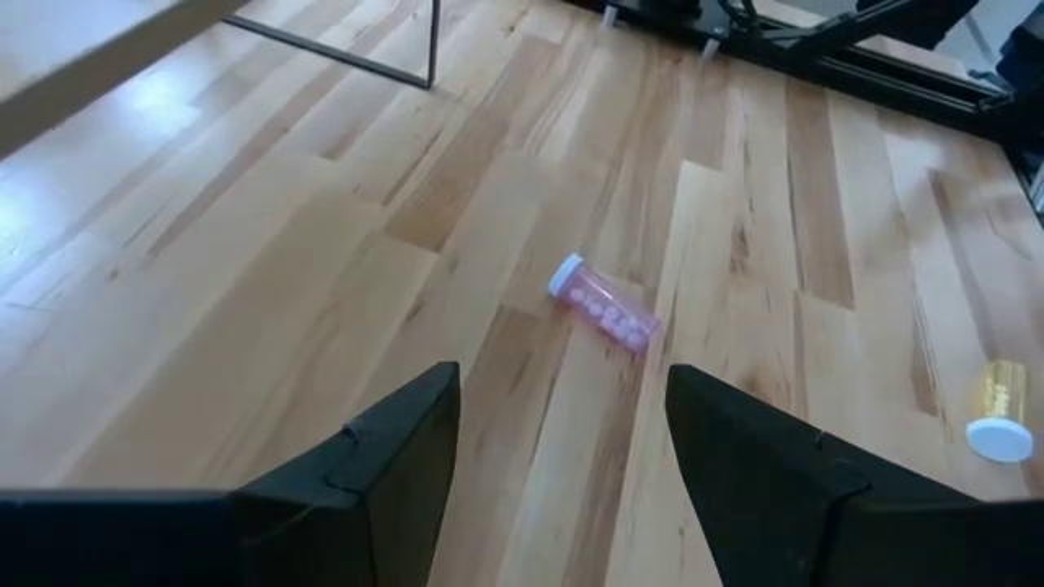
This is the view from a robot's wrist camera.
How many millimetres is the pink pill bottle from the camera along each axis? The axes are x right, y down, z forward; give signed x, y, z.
(30, -7, 300)
